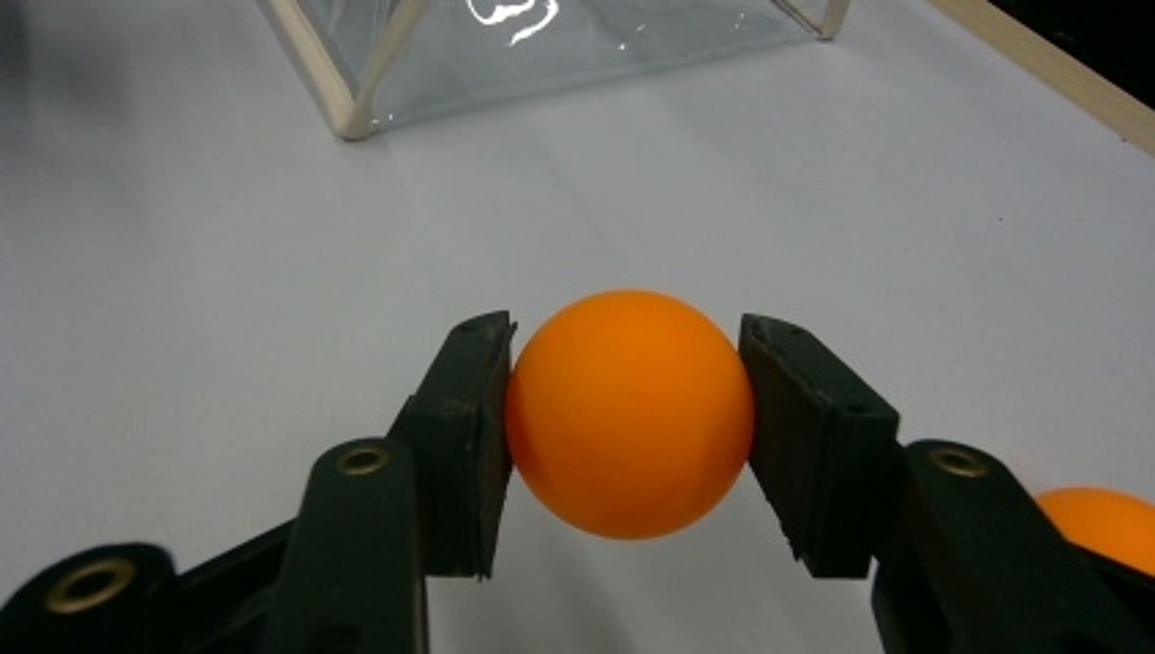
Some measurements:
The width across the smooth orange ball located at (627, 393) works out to 4 cm.
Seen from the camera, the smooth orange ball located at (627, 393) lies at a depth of 8 cm.
